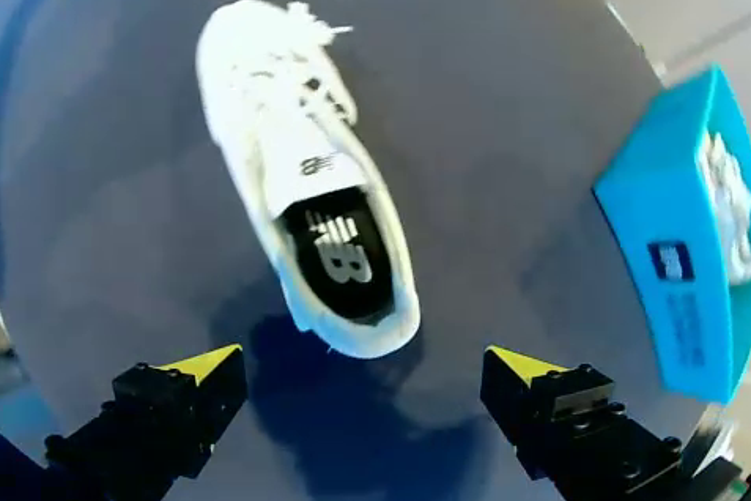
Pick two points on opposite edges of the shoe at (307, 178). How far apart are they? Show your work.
Physical size: about 7.3 cm
Edges: (240, 197), (372, 161)
Apparent size = sqrt((372 - 240)^2 + (197 - 161)^2) = 137 px
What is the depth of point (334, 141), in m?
0.169
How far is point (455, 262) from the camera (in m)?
0.276
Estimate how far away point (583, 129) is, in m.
0.308
